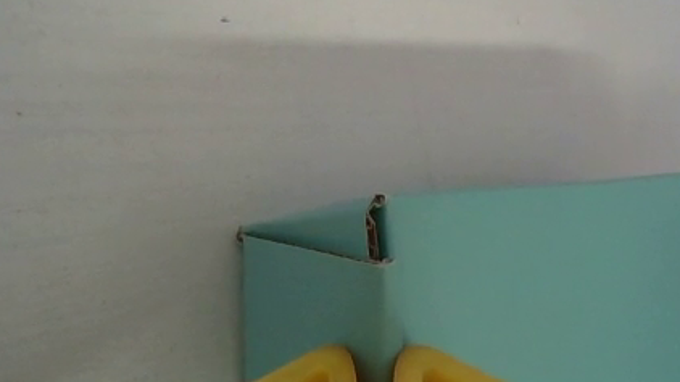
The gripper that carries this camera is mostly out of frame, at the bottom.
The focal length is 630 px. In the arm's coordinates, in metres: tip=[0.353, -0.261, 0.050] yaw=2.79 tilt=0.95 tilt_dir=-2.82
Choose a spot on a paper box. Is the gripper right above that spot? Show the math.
Paper box: pixel (572, 310)
Spot straight below the gripper: (265, 348)
Offset right in the image ≈ 0.035 m
Offset up in the image ≈ 0.007 m
Image right, in the arm's axes = (cos(yaw), sin(yaw)) = (cos(2.79), sin(2.79)) = (-0.939, 0.344)
Image up, in the arm's axes = (-sin(yaw), cos(yaw)) = (-0.344, -0.939)
Move = offset right × image right + offset up × image up = 0.035 × (-0.939, 0.344) + 0.007 × (-0.344, -0.939) = (-0.035, 0.005) m
Goal = tip + move = (0.353, -0.261) + (-0.035, 0.005) = (0.318, -0.256) m
Distance to move = √((-0.035)² + 0.005²) = 0.035 m
Lined up (within 0.02 m)? 0.035 ≥ 0.02, so no
